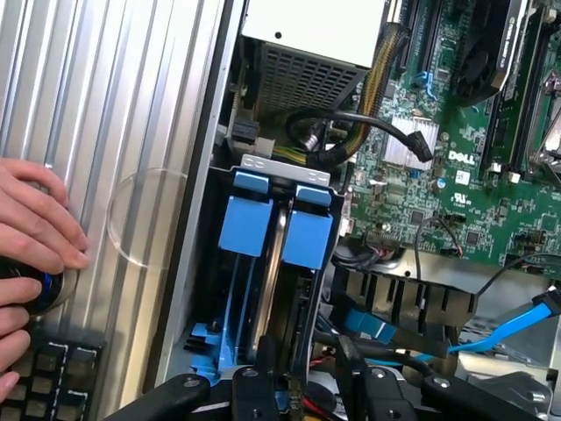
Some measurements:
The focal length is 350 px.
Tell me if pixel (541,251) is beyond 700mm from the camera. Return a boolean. false
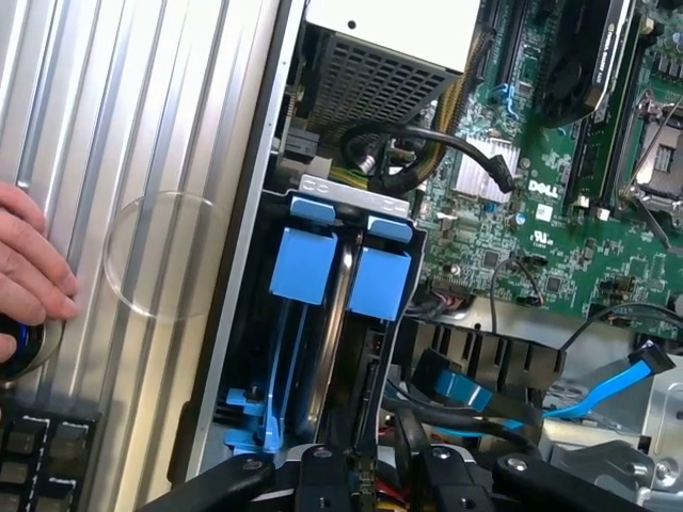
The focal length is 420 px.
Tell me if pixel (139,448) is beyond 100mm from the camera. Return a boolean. true
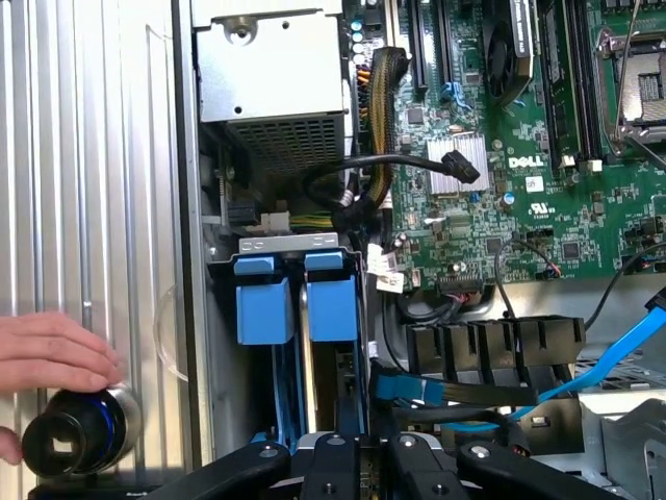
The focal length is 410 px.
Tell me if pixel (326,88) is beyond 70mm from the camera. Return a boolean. true
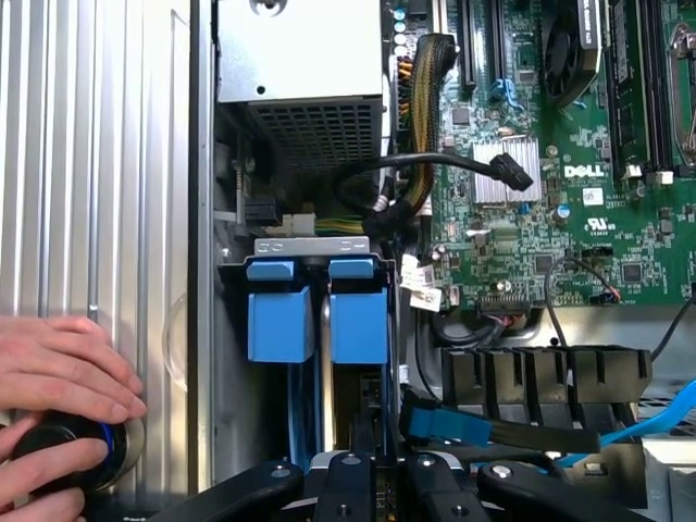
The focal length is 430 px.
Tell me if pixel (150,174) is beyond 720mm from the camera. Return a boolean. false
